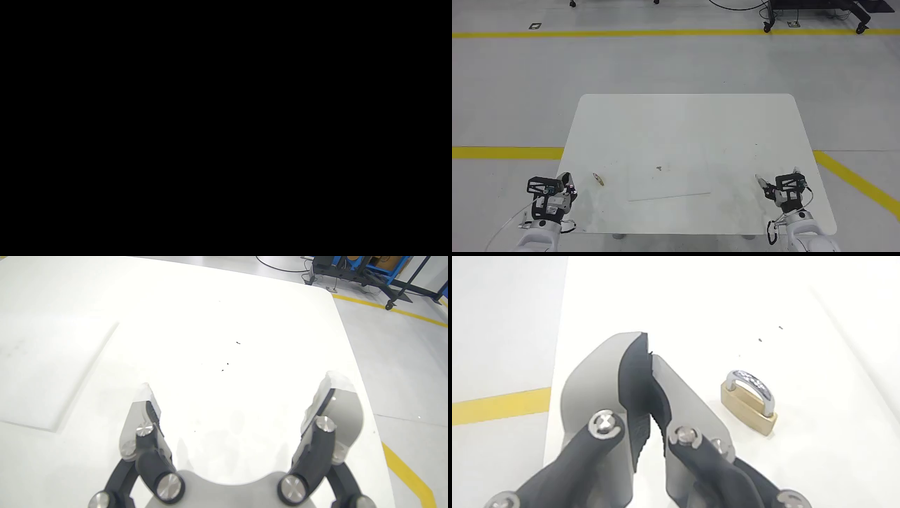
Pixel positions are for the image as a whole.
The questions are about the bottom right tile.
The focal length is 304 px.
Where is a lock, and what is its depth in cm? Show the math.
Location: (749, 404)
Endpoints: (722, 382), (777, 418)
Size in pixels = √((777 - 722)² + (418 - 382)²) = 66 px
Actual size ≈ 4.5 cm
Depth = focal length × actual size / size in pixels = 304 × 4.5 / 66 = 20.7 cm
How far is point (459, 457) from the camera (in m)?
1.082
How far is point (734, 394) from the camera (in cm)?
22.2
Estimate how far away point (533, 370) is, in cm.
121.2
